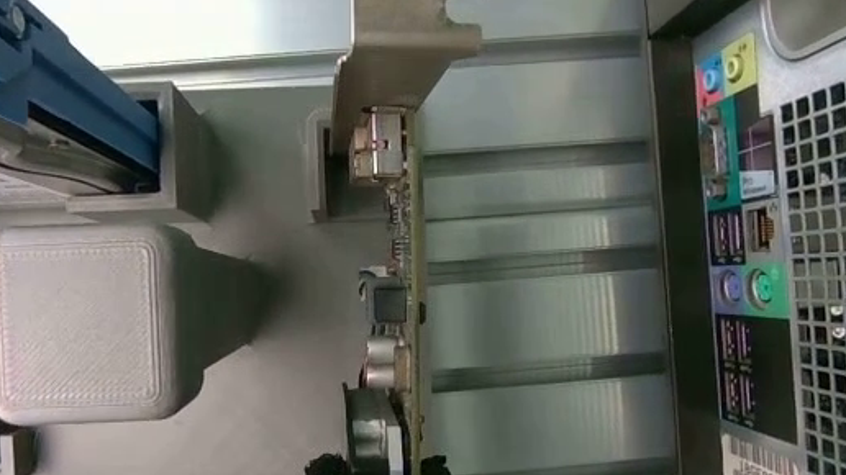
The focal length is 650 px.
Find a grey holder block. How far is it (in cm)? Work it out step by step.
Location: (109, 316)
Edge pixels: (120, 226), (130, 419)
Span in pixels = sqrt((130 - 120)^2 + (419 - 226)^2) = 193 px
Physical span ≈ 2.7 cm
Depth = focal length * physical span / span in pixels = 650 * 2.7 / 193 = 9.1 cm
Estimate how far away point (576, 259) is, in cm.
23.8
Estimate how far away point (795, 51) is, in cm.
17.4
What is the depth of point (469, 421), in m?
0.239
